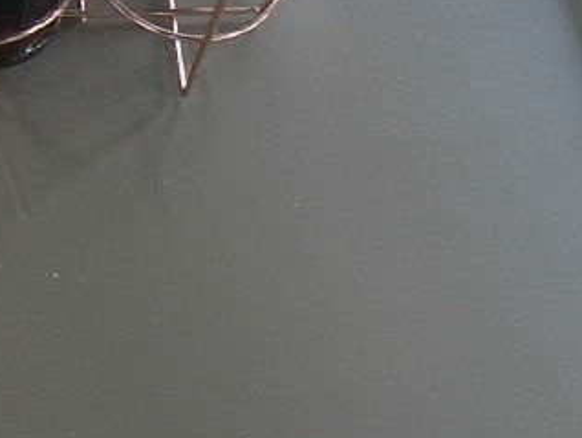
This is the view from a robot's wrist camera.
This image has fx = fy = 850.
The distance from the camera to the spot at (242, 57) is 0.419 m.
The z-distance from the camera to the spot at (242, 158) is 0.404 m.
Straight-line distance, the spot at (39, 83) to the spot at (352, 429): 0.211 m.
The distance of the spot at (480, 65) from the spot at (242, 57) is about 0.132 m.
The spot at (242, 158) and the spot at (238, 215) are 0.028 m apart.
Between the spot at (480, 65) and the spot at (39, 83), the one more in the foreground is the spot at (39, 83).
